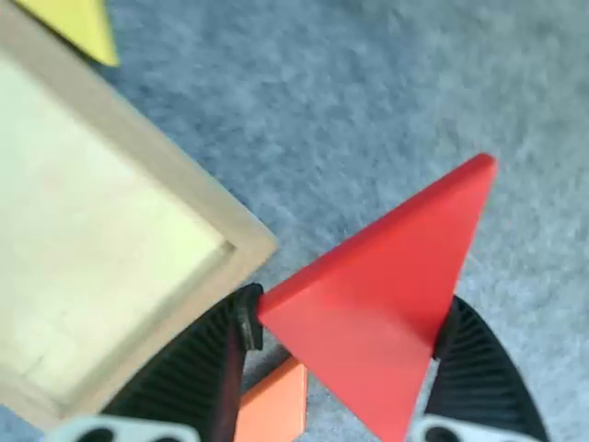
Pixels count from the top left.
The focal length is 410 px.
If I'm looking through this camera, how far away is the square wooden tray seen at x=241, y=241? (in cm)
14.5 centimeters
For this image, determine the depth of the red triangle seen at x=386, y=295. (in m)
0.104 meters
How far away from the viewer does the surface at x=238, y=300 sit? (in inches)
4.3 inches
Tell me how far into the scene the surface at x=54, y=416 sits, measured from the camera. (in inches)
6.4 inches
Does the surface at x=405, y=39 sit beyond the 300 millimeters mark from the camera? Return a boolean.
false
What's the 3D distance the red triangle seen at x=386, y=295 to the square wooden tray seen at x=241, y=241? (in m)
0.061 meters
